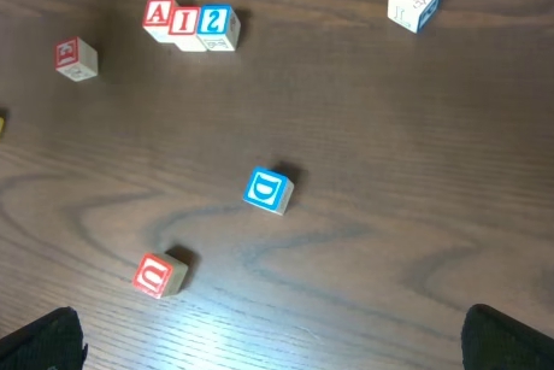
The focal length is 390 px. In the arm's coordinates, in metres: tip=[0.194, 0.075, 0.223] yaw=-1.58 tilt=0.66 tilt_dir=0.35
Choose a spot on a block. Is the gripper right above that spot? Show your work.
Block: at (75, 54)
Going straight down, the gripper lands at: (343, 289)
Error right in the picture: about -0.256 m
Error up in the picture: about 0.226 m
Picture right, in the arm's axes = (cos(yaw), sin(yaw)) = (cos(-1.58), sin(-1.58)) = (-0.009, -1.000)
Picture up, in the arm's axes = (-sin(yaw), cos(yaw)) = (1.000, -0.009)
Move = error right * picture right + error up * picture up = -0.256 * (-0.009, -1.000) + 0.226 * (1.000, -0.009) = (0.228, 0.254) m
New position = tip + move = (0.194, 0.075) + (0.228, 0.254) = (0.422, 0.329) m
Length of the move = sqrt(0.228^2 + 0.254^2) = 0.341 m
Lined up (within 0.02 m)? 0.341 >= 0.02, so no
